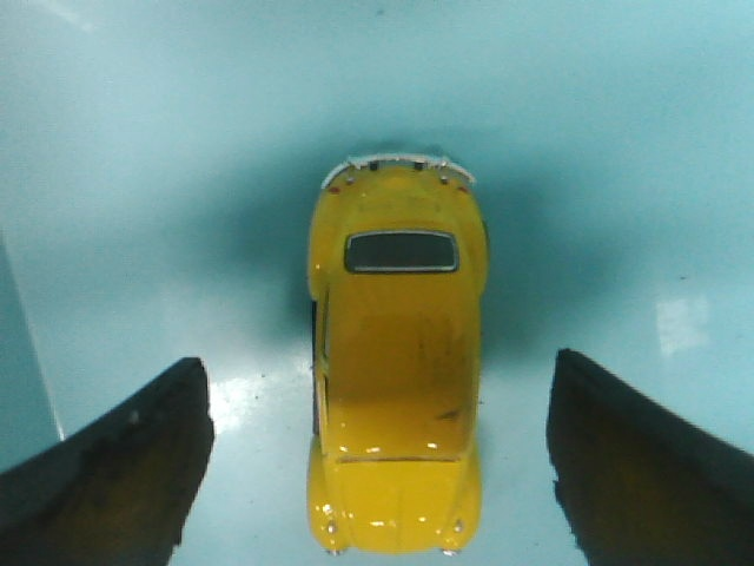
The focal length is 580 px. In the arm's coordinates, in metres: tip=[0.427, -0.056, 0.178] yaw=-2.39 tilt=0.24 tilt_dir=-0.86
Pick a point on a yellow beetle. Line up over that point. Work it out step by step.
Yellow beetle: at (395, 367)
Going straight down, the gripper lands at: (374, 413)
Offset right in the image ≈ 0.003 m
Offset up in the image ≈ 0.009 m
Image right, in the arm's axes = (cos(yaw), sin(yaw)) = (cos(-2.39), sin(-2.39)) = (-0.731, -0.683)
Image up, in the arm's axes = (-sin(yaw), cos(yaw)) = (0.683, -0.731)
Move = offset right × image right + offset up × image up = 0.003 × (-0.731, -0.683) + 0.009 × (0.683, -0.731) = (0.004, -0.009) m
New position = tip + move = (0.427, -0.056) + (0.004, -0.009) = (0.431, -0.065) m
Distance to move = √(0.004² + (-0.009)²) = 0.010 m
Already lined up (within 0.02 m)? 0.010 < 0.02, so yes
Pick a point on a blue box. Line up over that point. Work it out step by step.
Blue box: at (177, 143)
Going straight down, the gripper lands at: (374, 413)
Offset right in the image ≈ -0.054 m
Offset up in the image ≈ 0.057 m
Image right, in the arm's axes = (cos(yaw), sin(yaw)) = (cos(-2.39), sin(-2.39)) = (-0.731, -0.683)
Image up, in the arm's axes = (-sin(yaw), cos(yaw)) = (0.683, -0.731)
Move = offset right × image right + offset up × image up = -0.054 × (-0.731, -0.683) + 0.057 × (0.683, -0.731) = (0.078, -0.005) m
New position = tip + move = (0.427, -0.056) + (0.078, -0.005) = (0.505, -0.061) m
Distance to move = √(0.078² + (-0.005)²) = 0.078 m
Already lined up (within 0.02 m)? 0.078 ≥ 0.02, so no
